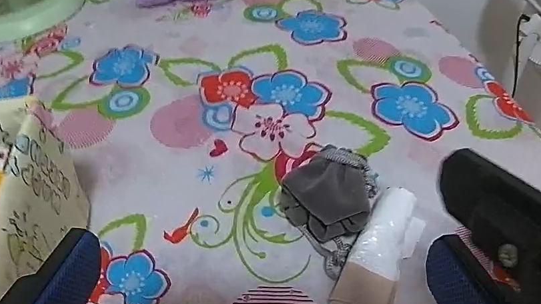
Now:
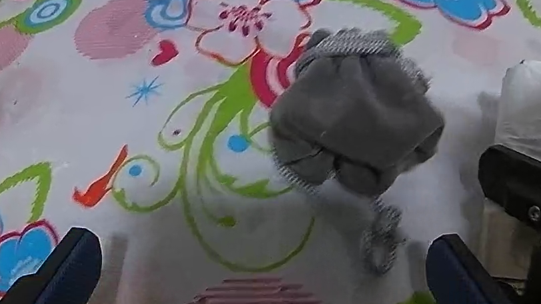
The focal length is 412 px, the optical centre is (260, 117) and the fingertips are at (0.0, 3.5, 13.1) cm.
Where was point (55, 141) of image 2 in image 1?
[146, 200]
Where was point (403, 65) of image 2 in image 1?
[366, 173]
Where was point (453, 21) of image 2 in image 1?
[413, 134]
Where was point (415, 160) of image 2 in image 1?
[345, 225]
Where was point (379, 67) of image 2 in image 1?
[348, 172]
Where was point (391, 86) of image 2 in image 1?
[349, 182]
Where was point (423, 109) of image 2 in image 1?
[359, 199]
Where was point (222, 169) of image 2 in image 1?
[258, 225]
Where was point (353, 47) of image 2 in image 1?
[338, 158]
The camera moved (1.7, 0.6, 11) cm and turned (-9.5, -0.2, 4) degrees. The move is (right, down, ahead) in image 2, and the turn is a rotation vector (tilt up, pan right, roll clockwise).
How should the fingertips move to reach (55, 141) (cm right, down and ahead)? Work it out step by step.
In image 1: (146, 200)
Lens distortion: too large to triangulate
Estimated depth ≈ 16.8 cm
Right of the camera ≈ -9.2 cm
Down from the camera ≈ 1.1 cm
Offset = (right, down, depth) - fingertips = (-9.2, 1.1, 16.8) - (0.0, 3.5, 13.1) = (-9.2, -2.4, 3.7) cm
Between the fingers? no
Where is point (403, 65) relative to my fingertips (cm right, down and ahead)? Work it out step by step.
In image 1: (366, 173)
Lens distortion: small
Corrected for the turn = (366, 173) rotated by (9.5, 0.2, -4) degrees = (368, 97)
Shift in x = 368 - 403 = -35 px
Pixels from centre = 368 - 260 = 108 px
Depth = (focal length * move right - pixels from centre * move ahead) / shift = (412 * 1.7 - 108 * 11) / (-35) = (700.4 - 1188) / (-35) = -487.6 / (-35) = 13.9 cm
Right of the camera ≈ 5.1 cm
Down from the camera ≈ -1.9 cm
Offset = (right, down, depth) - fingertips = (5.1, -1.9, 13.9) - (0.0, 3.5, 13.1) = (5.1, -5.4, 0.8) cm
Between the fingers? no
